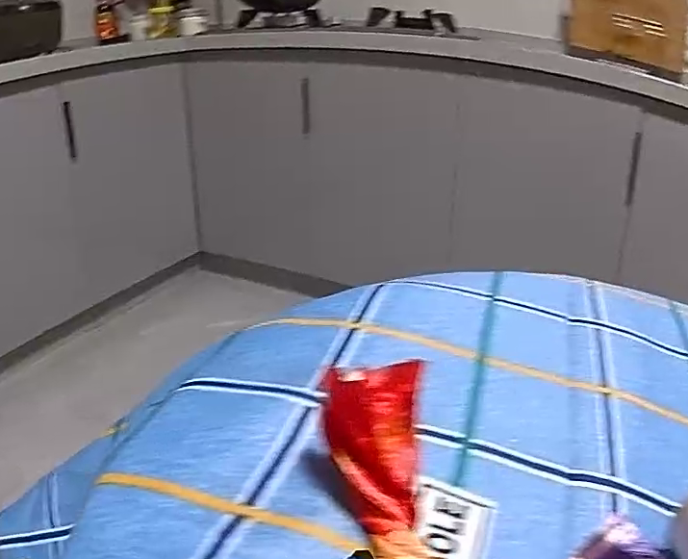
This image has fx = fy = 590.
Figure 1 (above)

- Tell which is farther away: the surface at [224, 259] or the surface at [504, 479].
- The surface at [224, 259], I'd say.
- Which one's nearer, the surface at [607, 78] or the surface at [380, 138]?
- The surface at [607, 78] is nearer the lens.
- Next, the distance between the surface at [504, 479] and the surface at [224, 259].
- I'd say 5.5 feet.
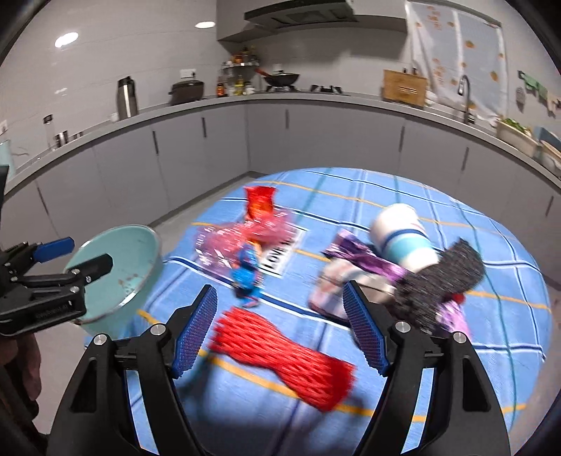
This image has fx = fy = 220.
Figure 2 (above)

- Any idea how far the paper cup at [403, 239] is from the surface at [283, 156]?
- I get 5.1 feet.
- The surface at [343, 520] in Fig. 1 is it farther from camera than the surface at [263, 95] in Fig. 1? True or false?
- False.
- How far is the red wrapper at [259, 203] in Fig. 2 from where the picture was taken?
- 0.9 feet.
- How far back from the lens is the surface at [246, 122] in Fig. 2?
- It's 5.5 feet away.
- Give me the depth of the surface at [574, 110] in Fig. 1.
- Approximately 4.0 feet.
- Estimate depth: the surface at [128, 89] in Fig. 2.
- Around 2.6 feet.
